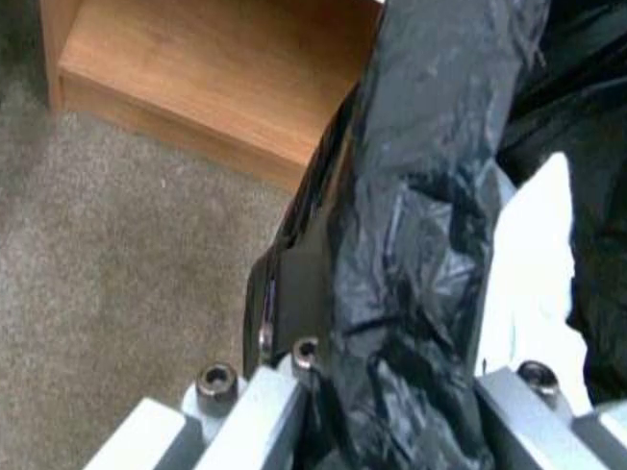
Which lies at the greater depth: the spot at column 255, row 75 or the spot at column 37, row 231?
the spot at column 255, row 75

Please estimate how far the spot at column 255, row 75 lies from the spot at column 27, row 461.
around 16.3 inches

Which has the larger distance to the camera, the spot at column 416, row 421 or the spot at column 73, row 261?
the spot at column 73, row 261

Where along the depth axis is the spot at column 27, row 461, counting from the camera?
around 17.2 inches

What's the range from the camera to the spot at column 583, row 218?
around 8.7 inches

